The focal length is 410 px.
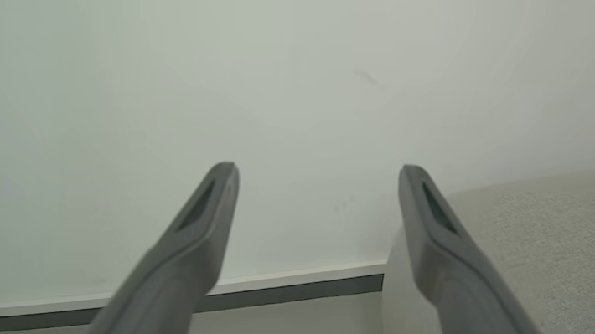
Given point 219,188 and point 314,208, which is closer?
point 219,188

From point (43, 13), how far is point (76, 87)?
0.12 meters

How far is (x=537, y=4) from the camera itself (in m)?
0.60

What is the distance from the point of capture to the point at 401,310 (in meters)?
0.42

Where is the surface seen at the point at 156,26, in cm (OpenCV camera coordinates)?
(-21.6, -21.6, 63.5)

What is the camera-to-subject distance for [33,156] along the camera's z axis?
2.400ft

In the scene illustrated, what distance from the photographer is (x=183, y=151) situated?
71.9cm

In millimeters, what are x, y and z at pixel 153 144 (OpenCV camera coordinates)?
(-244, -39, 715)

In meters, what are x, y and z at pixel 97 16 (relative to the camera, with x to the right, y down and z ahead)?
(-0.303, -0.229, 0.631)

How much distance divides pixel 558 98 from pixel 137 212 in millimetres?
765

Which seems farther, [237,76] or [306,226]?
[306,226]

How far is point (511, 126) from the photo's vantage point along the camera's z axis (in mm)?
684

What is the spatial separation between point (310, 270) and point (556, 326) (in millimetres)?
568

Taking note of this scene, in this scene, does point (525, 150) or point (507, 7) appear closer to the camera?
point (507, 7)

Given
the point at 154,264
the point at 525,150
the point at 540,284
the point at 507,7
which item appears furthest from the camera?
the point at 525,150

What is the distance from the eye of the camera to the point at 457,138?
2.287 feet

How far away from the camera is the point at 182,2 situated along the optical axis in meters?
0.62

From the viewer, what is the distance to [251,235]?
0.79m

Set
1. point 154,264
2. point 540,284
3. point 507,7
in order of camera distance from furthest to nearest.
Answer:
point 507,7 > point 540,284 > point 154,264

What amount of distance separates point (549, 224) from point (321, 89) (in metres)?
0.40

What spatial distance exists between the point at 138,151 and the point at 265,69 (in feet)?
0.86

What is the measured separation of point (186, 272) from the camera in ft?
0.28

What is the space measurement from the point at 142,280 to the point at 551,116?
76.1 centimetres
